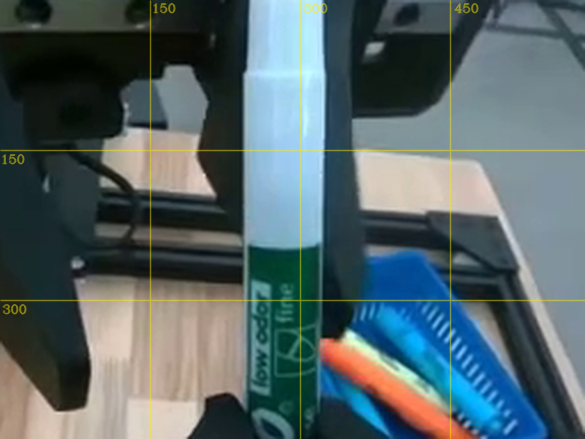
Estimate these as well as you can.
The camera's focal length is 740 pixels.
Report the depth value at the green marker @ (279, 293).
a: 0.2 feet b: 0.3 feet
b
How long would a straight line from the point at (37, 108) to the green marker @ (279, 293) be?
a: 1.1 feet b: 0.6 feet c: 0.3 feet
c
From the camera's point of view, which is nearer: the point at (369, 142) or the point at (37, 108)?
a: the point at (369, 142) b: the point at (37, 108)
b
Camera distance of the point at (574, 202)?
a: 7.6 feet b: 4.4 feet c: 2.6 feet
a
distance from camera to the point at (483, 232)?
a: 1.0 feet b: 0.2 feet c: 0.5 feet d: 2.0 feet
d
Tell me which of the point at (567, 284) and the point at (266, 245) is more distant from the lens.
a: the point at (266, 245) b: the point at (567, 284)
b
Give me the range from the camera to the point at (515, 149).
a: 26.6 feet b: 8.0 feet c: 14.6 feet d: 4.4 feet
b
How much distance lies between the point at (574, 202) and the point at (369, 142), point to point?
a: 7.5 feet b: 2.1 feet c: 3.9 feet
b
